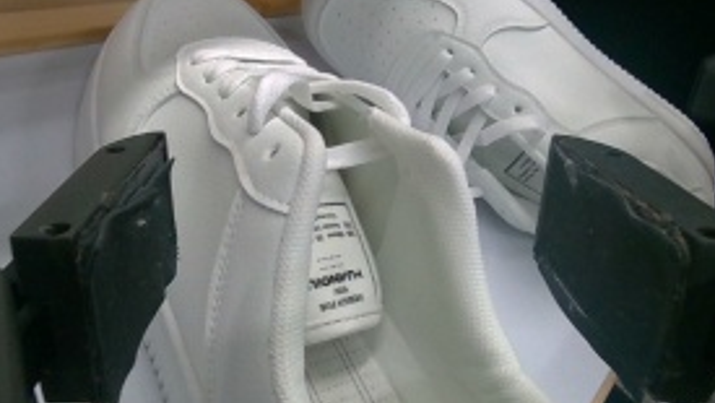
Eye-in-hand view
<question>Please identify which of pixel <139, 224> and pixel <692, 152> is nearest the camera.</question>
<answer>Pixel <139, 224> is nearer the lens.</answer>
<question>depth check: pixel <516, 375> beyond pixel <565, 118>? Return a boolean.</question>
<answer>False</answer>
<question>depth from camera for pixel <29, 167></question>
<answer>Maybe 226mm.</answer>
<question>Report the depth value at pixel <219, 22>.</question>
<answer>Approximately 248mm.</answer>
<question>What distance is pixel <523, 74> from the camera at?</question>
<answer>I'd estimate 303mm.</answer>
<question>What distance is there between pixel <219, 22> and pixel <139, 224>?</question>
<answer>Roughly 186mm.</answer>
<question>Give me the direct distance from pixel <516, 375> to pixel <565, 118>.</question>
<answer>175mm or so.</answer>
